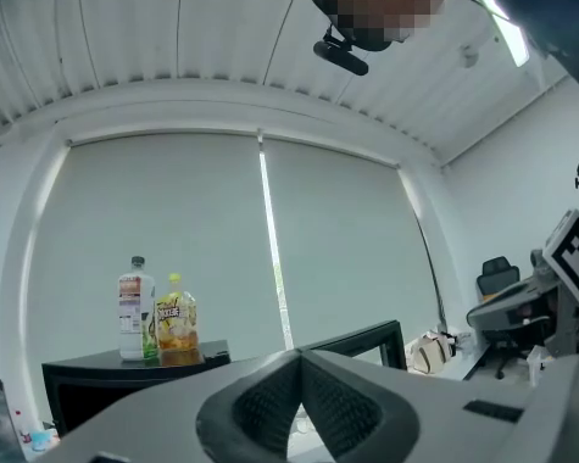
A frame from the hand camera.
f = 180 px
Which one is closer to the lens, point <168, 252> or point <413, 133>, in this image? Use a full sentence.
Comparing point <168, 252> and point <413, 133>, the smaller distance from the camera belongs to point <168, 252>.
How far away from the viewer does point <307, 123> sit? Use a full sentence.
Point <307, 123> appears at a camera distance of 164 cm.
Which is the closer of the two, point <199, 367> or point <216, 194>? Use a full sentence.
From the camera's viewpoint, the closer of point <199, 367> and point <216, 194> is point <199, 367>.
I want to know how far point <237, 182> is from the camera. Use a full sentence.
From where the picture was taken, point <237, 182> is about 131 cm away.
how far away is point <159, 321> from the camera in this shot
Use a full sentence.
Point <159, 321> appears at a camera distance of 38 cm.
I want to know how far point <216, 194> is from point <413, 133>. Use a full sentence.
Between point <216, 194> and point <413, 133>, the distance is 252 cm.
